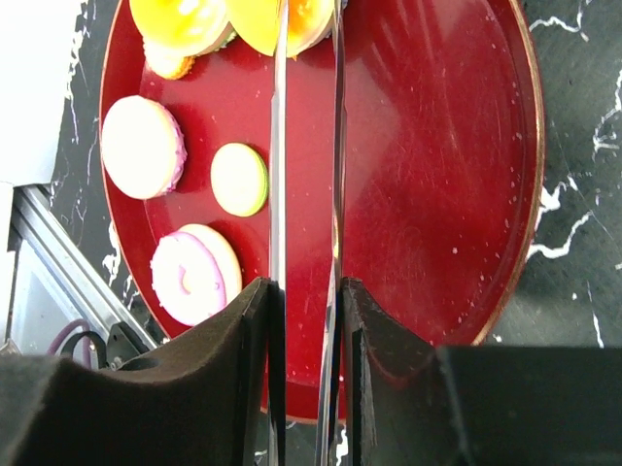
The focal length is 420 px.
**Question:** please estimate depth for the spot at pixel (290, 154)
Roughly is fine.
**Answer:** roughly 0.25m

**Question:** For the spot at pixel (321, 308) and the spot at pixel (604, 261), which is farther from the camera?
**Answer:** the spot at pixel (321, 308)

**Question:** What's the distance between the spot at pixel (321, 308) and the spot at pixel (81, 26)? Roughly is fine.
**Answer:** roughly 0.31m

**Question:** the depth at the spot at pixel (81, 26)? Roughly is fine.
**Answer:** roughly 0.36m

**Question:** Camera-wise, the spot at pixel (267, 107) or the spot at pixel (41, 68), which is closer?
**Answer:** the spot at pixel (267, 107)

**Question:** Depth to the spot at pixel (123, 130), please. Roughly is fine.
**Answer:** roughly 0.29m

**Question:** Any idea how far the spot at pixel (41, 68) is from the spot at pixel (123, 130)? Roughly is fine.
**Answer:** roughly 0.19m

